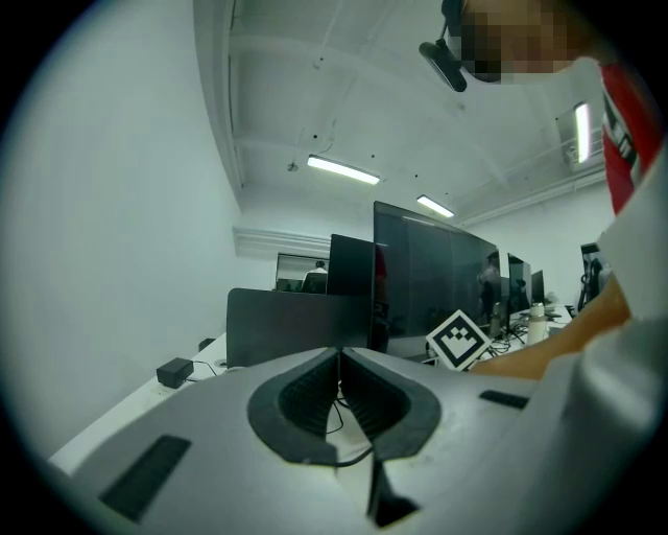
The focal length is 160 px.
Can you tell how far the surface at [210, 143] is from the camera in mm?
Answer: 1162 mm
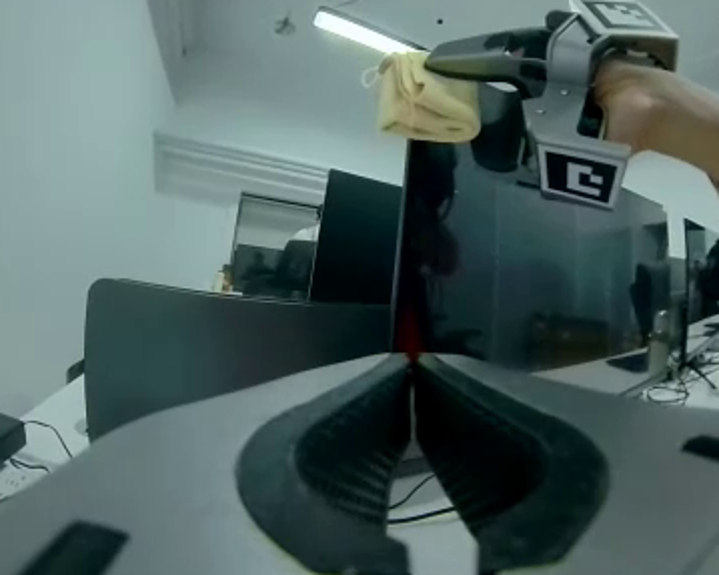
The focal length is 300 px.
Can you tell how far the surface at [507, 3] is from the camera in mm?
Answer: 1654 mm
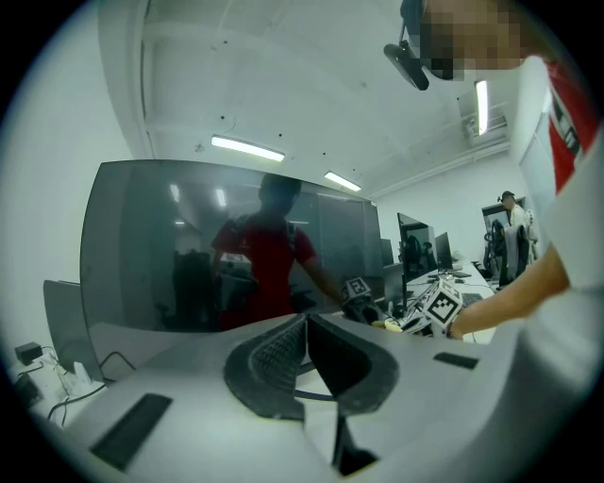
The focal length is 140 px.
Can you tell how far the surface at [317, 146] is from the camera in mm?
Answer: 2656 mm
